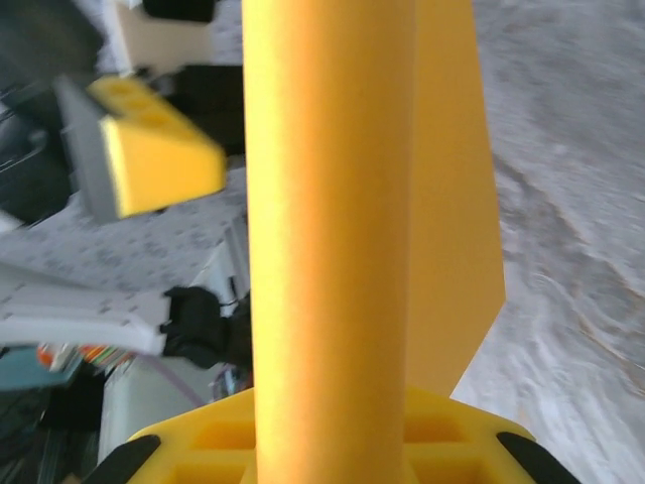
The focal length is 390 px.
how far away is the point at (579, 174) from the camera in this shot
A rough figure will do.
Close to 33 cm.
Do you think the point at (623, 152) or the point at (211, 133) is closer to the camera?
That's the point at (211, 133).
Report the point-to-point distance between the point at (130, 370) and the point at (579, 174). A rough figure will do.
The distance is about 92 cm.
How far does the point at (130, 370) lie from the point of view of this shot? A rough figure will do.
About 88 cm.
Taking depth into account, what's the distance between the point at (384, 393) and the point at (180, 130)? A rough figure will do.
Somewhere around 12 cm.
